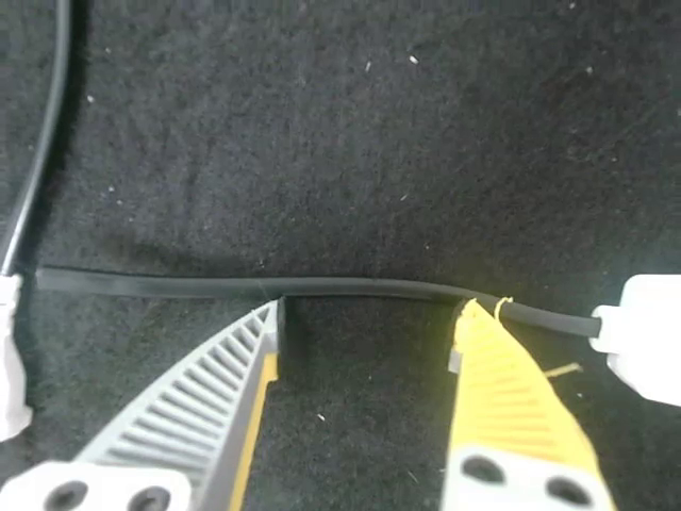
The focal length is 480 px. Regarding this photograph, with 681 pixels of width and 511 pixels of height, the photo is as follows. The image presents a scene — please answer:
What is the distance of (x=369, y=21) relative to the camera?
0.110m

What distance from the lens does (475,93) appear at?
0.374ft

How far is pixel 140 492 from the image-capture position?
61mm

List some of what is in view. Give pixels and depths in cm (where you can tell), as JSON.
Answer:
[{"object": "black cable", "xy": [193, 283]}, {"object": "white outlet socket", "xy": [649, 335], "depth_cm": 11.2}]

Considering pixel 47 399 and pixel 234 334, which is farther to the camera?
pixel 47 399

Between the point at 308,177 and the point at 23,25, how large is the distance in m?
0.070

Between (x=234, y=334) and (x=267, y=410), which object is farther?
(x=267, y=410)

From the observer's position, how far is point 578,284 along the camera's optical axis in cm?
12.5

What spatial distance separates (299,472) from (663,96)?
5.21 inches

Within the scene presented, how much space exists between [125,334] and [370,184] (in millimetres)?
71

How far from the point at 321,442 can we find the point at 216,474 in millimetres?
65

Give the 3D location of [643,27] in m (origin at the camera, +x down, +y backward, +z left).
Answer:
(-0.052, -0.113, -0.074)

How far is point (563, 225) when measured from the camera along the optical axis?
122 millimetres

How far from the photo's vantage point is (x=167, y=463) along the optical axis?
0.229 feet

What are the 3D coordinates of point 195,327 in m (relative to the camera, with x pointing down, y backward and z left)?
(0.020, -0.121, 0.033)

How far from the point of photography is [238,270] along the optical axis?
0.119 metres

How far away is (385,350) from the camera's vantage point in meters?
0.126
